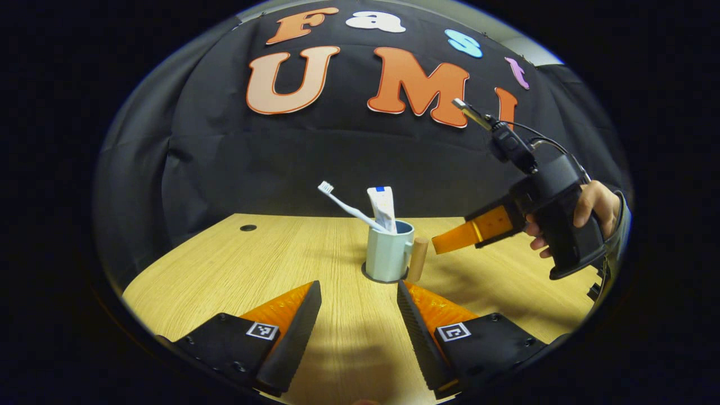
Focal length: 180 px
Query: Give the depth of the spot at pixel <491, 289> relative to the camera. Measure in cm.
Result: 25.3
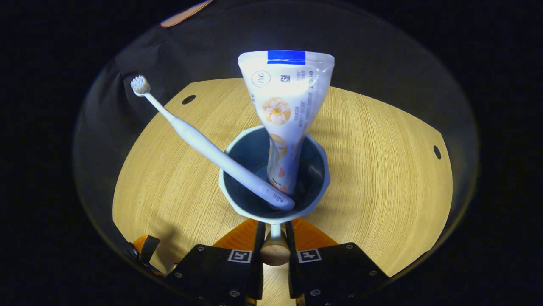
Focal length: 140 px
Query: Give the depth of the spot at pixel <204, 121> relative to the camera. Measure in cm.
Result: 33.6
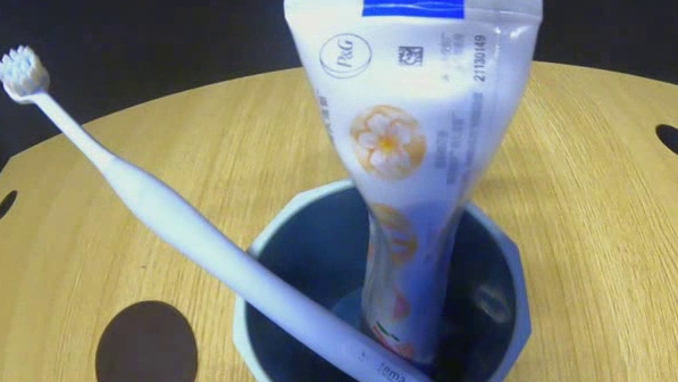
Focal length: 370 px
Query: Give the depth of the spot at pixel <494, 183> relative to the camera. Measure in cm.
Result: 23.7
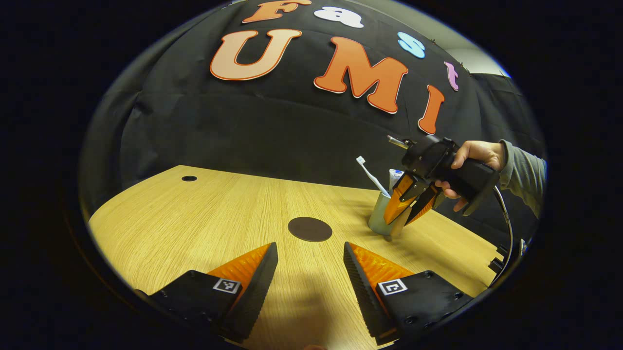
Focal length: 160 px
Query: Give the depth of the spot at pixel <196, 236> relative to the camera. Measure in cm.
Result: 19.9
